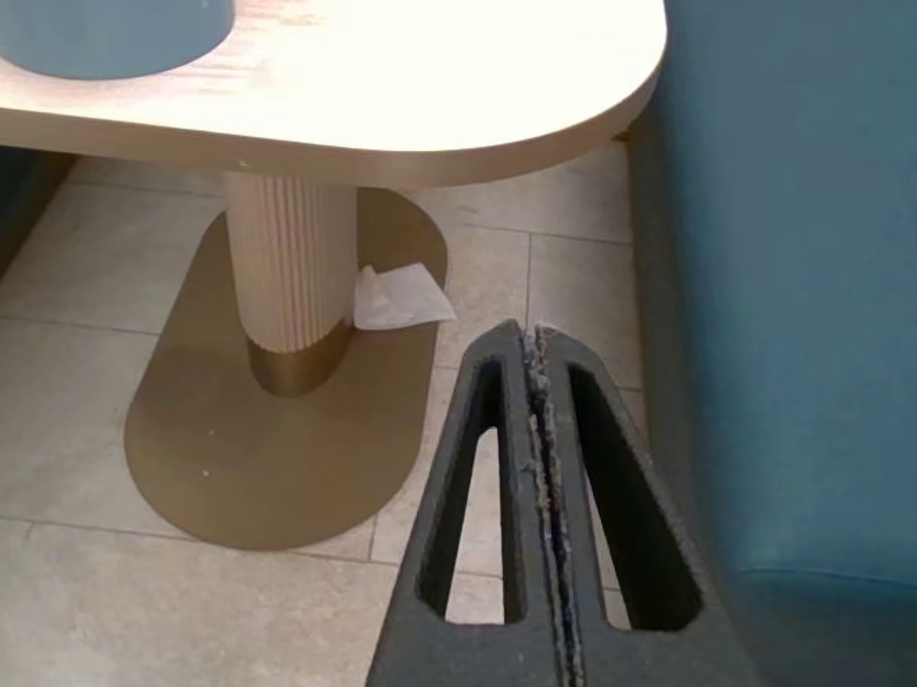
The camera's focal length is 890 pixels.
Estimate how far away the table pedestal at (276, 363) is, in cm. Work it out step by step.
Actual size ≈ 38.2 cm
Endpoints: (157, 344), (428, 388)
Apparent size = sqrt((428 - 157)^2 + (388 - 344)^2) = 275 px
Distance from the camera = focal length * actual size / apparent size = 890 * 38.2 / 275 = 123.6 cm
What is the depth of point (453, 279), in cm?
135.4
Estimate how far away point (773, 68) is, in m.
1.01
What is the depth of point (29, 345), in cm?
120.8
